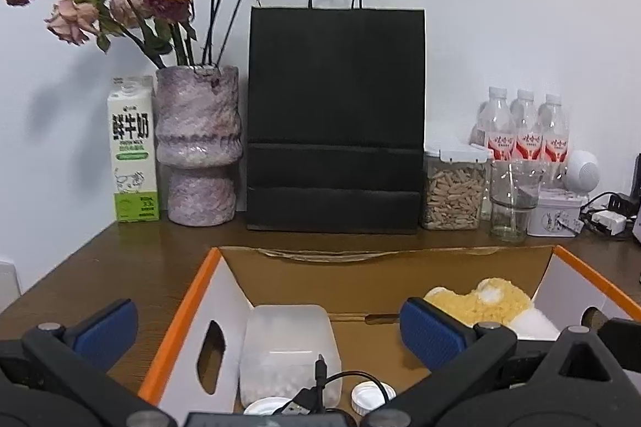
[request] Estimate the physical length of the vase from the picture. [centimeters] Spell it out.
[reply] twenty-four centimetres
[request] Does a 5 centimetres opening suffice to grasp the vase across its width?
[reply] no
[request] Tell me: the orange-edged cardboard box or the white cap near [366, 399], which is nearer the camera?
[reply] the white cap
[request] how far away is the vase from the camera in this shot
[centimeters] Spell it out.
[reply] fifty-seven centimetres
